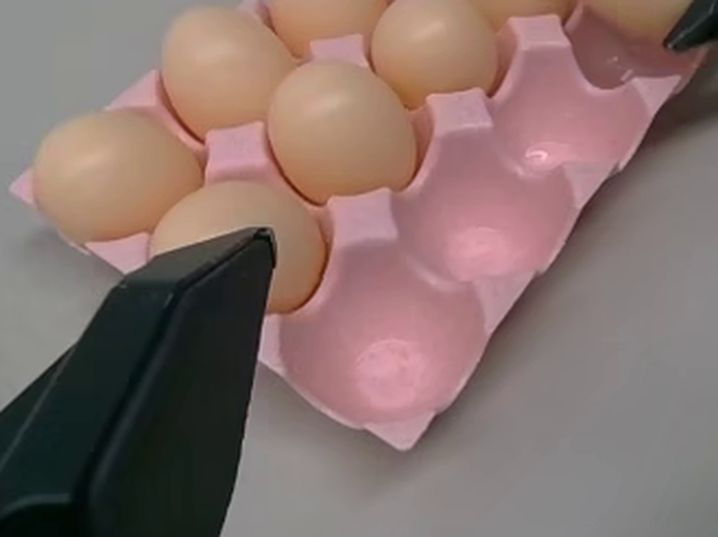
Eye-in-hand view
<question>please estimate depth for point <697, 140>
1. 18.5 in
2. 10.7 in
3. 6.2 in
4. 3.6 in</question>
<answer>2. 10.7 in</answer>
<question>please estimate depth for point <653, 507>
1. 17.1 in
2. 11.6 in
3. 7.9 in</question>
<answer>3. 7.9 in</answer>
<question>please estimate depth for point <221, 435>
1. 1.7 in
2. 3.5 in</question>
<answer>2. 3.5 in</answer>
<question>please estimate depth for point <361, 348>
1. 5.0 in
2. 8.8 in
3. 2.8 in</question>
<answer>2. 8.8 in</answer>
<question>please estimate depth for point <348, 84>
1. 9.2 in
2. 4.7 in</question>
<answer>1. 9.2 in</answer>
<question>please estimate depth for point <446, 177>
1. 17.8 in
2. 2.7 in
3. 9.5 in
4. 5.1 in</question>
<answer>3. 9.5 in</answer>
